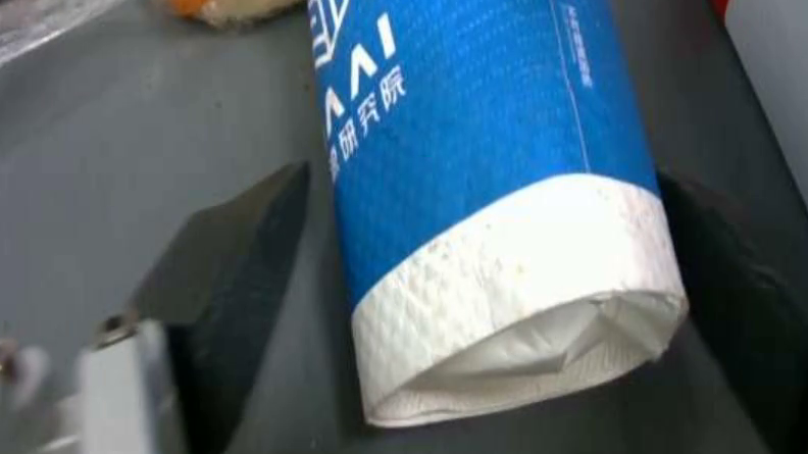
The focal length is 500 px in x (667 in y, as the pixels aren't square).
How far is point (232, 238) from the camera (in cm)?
9.5
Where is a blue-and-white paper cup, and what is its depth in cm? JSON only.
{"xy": [512, 268], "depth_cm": 7.8}
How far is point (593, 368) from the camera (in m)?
0.107
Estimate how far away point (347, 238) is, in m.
0.103
